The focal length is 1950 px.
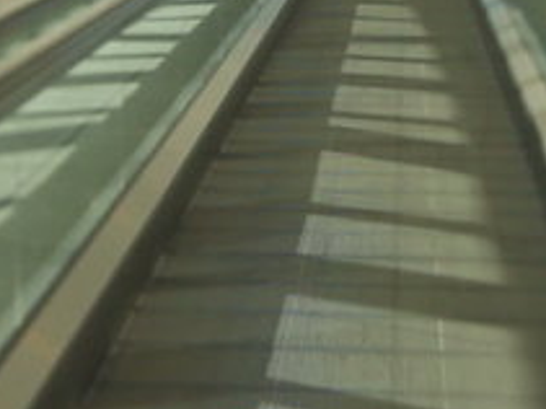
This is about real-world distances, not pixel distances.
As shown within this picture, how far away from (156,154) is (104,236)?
1.88m

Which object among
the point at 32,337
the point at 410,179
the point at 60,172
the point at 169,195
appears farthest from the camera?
the point at 410,179

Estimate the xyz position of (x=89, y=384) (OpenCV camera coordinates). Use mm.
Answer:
(-577, 564, 6143)

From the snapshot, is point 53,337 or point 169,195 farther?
point 169,195

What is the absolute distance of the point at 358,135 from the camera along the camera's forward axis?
11.1m

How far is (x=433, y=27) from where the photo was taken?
53.3 feet

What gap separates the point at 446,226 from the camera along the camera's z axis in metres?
8.74

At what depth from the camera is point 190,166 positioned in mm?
9108

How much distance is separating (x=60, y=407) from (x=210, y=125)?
4626mm

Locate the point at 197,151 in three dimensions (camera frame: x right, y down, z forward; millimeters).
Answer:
(-367, -259, 9503)

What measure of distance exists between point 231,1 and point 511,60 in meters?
2.14

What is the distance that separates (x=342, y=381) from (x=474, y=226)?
2.62 meters

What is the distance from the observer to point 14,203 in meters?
5.91

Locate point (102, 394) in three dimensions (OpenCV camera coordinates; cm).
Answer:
(-53, 59, 608)

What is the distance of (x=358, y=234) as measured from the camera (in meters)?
8.56

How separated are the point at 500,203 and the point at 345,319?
2.42 metres

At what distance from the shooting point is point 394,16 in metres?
17.0

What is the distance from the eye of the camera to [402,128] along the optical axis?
1136cm

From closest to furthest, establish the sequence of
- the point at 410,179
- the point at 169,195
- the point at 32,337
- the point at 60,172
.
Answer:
the point at 32,337 < the point at 60,172 < the point at 169,195 < the point at 410,179

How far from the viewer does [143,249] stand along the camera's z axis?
24.6 ft

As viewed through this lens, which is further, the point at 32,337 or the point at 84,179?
the point at 84,179

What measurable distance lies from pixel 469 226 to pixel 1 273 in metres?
3.52

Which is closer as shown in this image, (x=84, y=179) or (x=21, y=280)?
(x=21, y=280)
